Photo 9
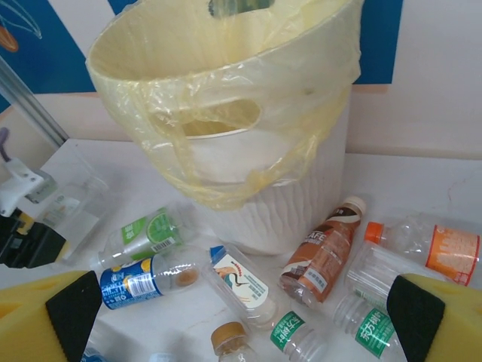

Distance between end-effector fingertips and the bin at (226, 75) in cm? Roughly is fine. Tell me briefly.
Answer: It measures 14 cm.
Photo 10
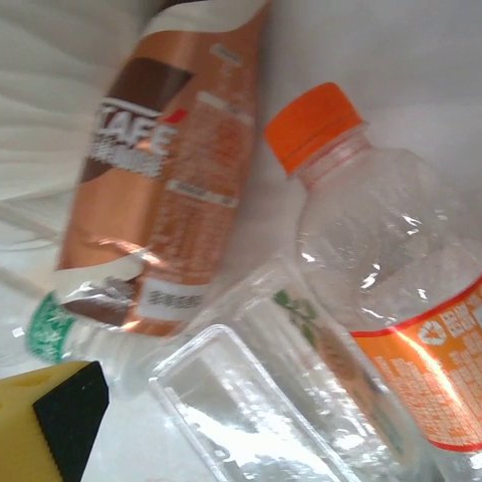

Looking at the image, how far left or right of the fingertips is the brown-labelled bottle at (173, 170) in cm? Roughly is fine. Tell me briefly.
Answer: 4 cm left or so.
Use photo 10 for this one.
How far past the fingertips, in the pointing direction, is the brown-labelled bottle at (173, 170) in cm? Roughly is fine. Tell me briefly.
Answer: The brown-labelled bottle at (173, 170): 5 cm.
